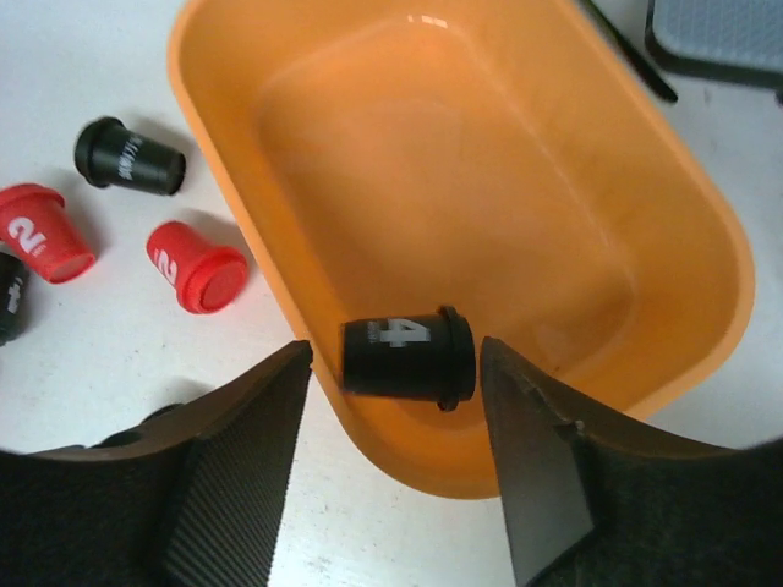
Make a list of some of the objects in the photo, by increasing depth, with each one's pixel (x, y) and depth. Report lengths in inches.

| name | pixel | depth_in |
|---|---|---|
| red cup | [206, 276] | 8.3 |
| red cup | [34, 224] | 8.8 |
| orange plastic tray | [497, 162] | 9.8 |

